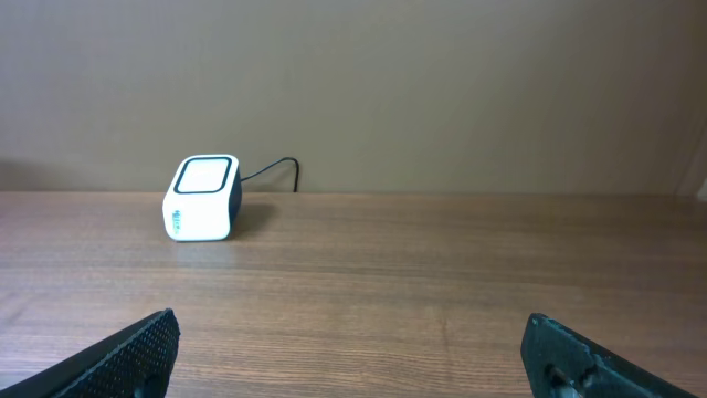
pixel 151,279/pixel 319,46 farther from lens: pixel 319,46
estimated depth of pixel 545,31: 52 cm
pixel 302,224 depth: 54 cm
pixel 302,224–pixel 545,31 distance: 45 cm
line length pixel 319,46 to pixel 302,201: 25 cm
pixel 210,321 depth from viewpoint: 36 cm
depth at pixel 63,312: 37 cm
estimated depth of pixel 302,201: 61 cm
